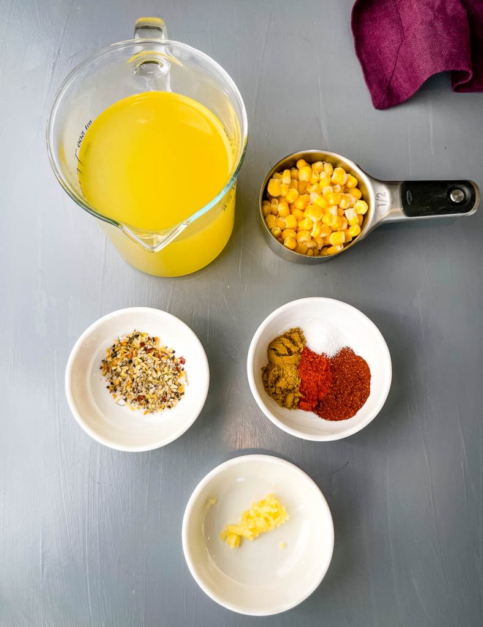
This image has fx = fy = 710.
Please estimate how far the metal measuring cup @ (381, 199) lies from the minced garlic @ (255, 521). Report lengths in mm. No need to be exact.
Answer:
219 mm.
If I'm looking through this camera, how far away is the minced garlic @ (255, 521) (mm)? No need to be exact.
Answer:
451 mm.
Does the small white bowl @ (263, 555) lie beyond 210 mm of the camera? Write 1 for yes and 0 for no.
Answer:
1
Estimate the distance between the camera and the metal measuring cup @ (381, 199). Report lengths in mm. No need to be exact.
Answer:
448 mm.
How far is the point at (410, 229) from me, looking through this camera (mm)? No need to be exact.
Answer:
489 mm.
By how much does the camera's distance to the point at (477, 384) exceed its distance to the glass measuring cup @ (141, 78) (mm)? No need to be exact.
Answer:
85 mm.
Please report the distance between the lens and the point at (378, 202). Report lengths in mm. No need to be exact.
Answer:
449 mm.
